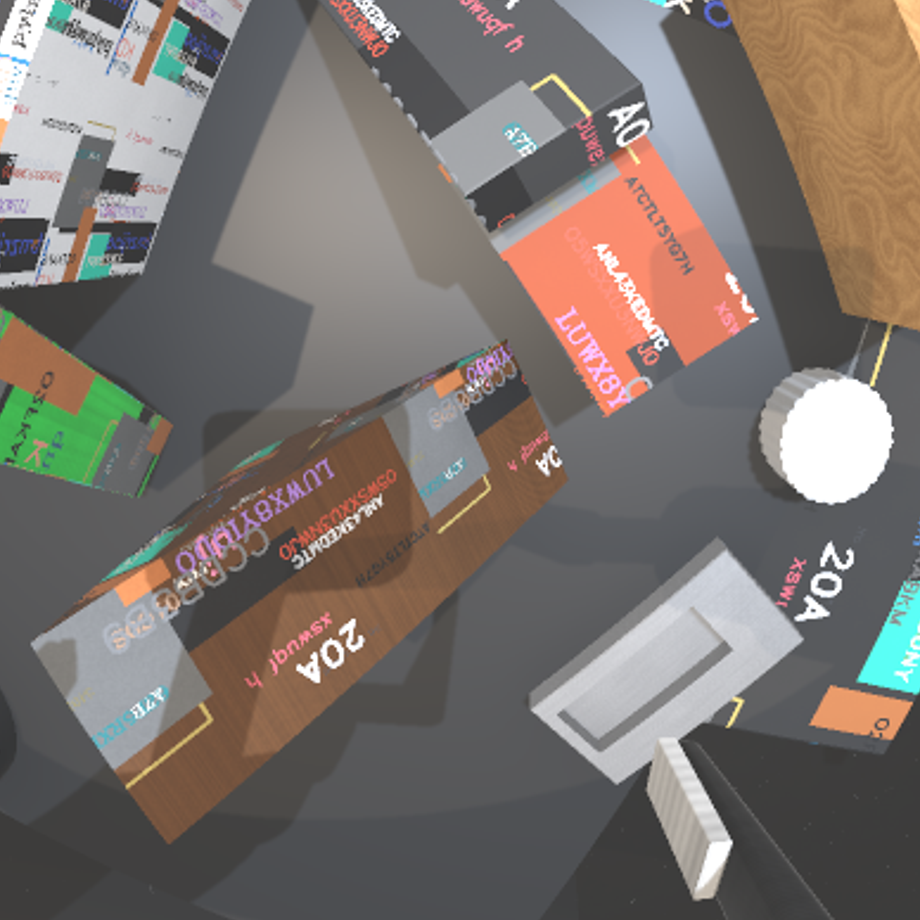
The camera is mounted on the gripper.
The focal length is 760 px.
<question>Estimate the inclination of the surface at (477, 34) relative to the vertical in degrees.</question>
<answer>58</answer>
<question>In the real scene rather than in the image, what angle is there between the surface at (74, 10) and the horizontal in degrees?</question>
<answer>90</answer>
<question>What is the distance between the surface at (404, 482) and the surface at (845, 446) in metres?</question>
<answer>0.13</answer>
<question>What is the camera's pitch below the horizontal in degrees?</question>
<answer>74</answer>
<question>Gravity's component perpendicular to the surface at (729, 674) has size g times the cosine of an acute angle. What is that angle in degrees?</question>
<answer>1</answer>
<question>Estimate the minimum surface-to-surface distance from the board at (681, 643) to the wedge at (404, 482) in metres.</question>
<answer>0.05</answer>
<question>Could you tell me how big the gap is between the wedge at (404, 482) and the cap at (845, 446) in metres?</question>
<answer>0.06</answer>
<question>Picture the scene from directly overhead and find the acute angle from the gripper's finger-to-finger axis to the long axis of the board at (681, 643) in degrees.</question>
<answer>48</answer>
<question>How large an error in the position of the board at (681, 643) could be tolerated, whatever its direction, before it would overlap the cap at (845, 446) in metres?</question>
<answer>0.03</answer>
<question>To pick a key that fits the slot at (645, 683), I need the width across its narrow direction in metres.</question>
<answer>0.02</answer>
